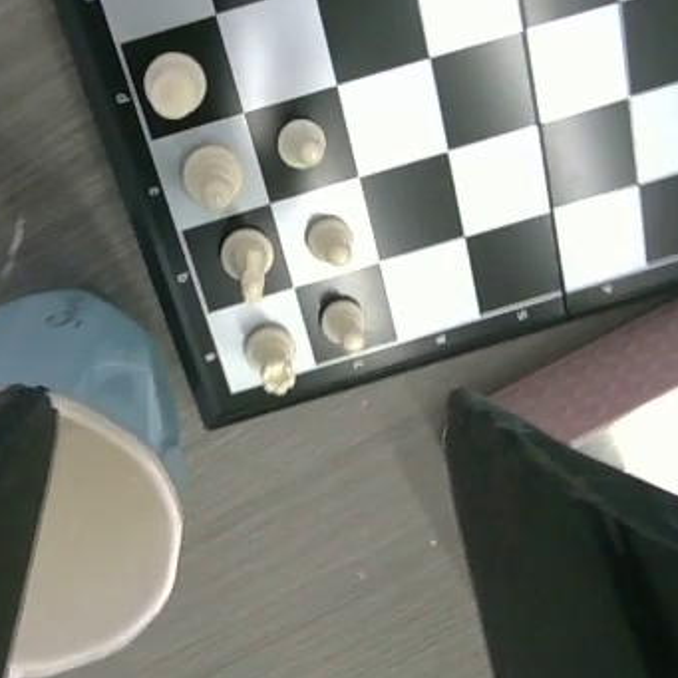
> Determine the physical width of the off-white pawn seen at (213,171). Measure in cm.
1.9cm
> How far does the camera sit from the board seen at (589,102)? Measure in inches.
10.4in
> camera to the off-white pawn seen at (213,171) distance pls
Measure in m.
0.256m
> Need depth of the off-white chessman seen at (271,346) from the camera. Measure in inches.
10.9in
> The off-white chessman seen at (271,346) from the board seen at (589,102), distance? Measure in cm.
13.7cm
